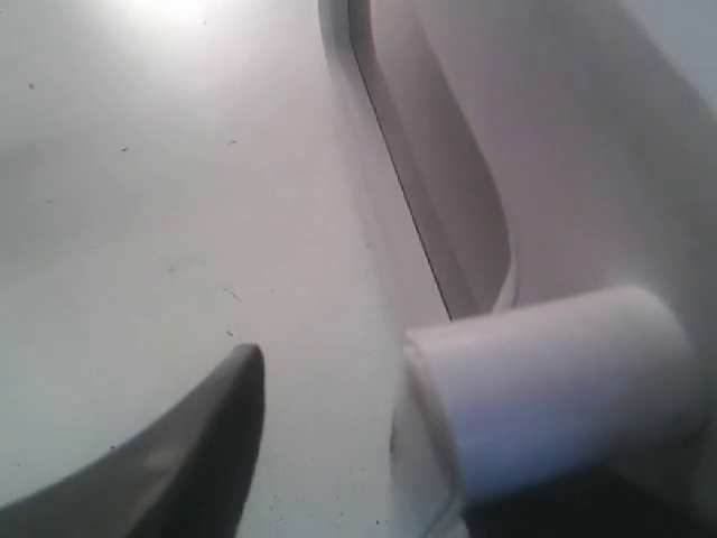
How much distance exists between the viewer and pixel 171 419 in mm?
82

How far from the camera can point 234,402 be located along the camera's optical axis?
4.00 inches

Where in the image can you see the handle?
(560, 382)

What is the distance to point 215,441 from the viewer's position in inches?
3.59

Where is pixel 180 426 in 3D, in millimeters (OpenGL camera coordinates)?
(-27, -27, -84)

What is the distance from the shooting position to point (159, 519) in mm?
64

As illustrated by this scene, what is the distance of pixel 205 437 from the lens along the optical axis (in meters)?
0.086

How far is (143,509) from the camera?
61 mm

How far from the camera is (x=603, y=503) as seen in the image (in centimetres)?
6.6

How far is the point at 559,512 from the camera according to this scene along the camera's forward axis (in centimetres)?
6.4
